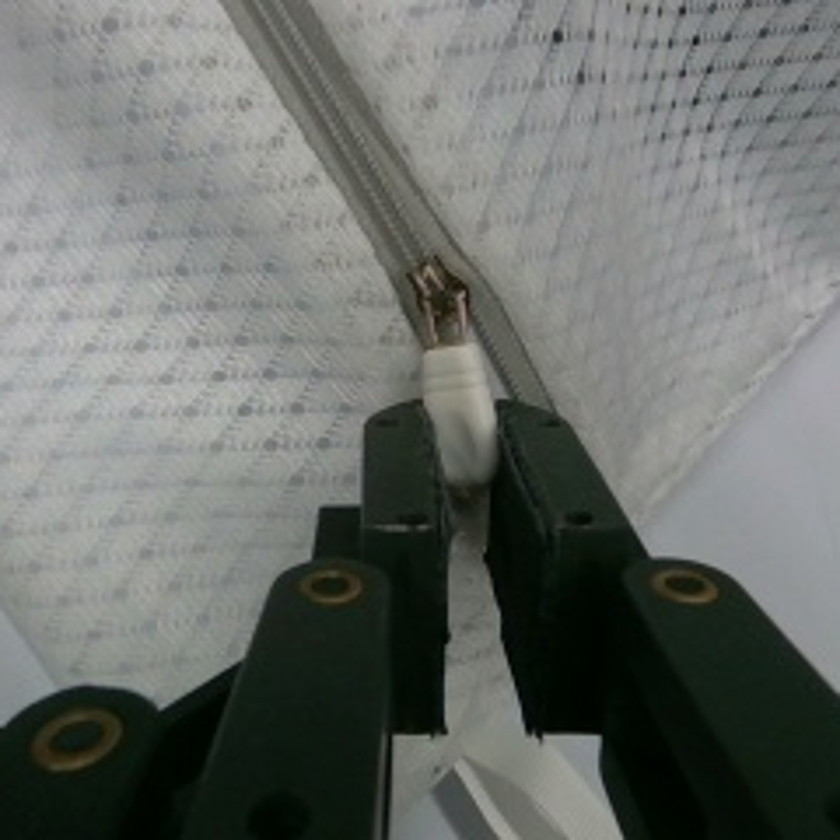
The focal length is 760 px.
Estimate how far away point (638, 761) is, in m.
0.068
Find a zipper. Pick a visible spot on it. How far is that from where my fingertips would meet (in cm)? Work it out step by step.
Where the fingertips would meet: pixel (453, 464), depth ≈ 11.2 cm
Zipper: pixel (355, 162), depth ≈ 12.9 cm
Forward = object depth - fingertip depth = 12.9 - 11.2 = 1.7 cm
Right of the fingertips ≈ -1.5 cm
Down from the fingertips ≈ -5.0 cm
Total distance = √(forward² + right² + down²) = √(1.7² + (-1.5)² + (-5.0)²) = 5.5 cm
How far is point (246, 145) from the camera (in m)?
0.131
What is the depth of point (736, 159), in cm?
16.8
